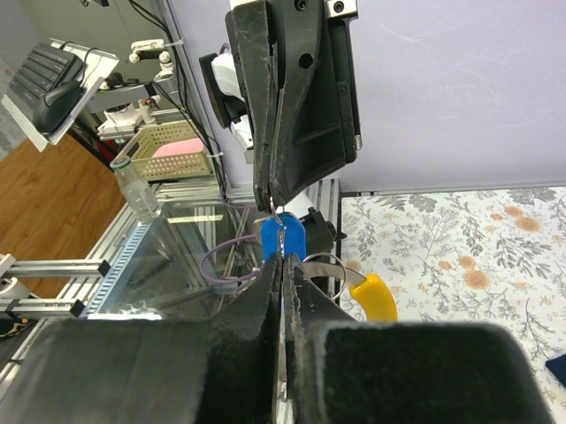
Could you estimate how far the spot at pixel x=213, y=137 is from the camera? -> approximately 81.8 centimeters
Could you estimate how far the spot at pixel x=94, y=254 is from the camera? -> approximately 81.9 centimeters
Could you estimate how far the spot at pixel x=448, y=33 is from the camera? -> approximately 62.4 centimeters
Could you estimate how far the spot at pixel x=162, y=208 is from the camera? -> approximately 91.7 centimeters
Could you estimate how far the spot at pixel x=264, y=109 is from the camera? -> approximately 17.6 centimeters
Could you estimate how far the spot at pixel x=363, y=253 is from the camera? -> approximately 67.7 centimeters
